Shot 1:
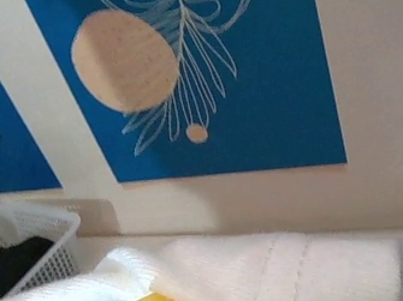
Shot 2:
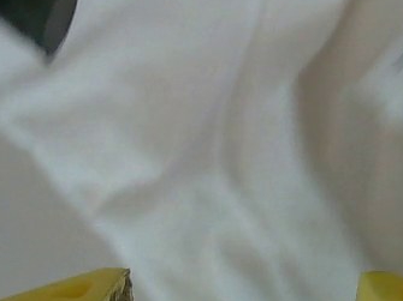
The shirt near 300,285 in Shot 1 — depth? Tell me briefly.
Looks like 7.2 cm.
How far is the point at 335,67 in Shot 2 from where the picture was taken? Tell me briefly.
About 14.1 cm.
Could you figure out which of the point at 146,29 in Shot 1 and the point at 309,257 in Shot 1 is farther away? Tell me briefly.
The point at 146,29 in Shot 1.
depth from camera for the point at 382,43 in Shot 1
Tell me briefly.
Somewhere near 59.3 cm.
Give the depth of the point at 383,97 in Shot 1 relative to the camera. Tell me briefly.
63.8 cm, roughly.
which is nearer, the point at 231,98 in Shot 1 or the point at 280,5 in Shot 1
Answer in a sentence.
The point at 280,5 in Shot 1 is closest.
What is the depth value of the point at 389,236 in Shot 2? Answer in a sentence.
The camera is 14.0 cm from the point at 389,236 in Shot 2.
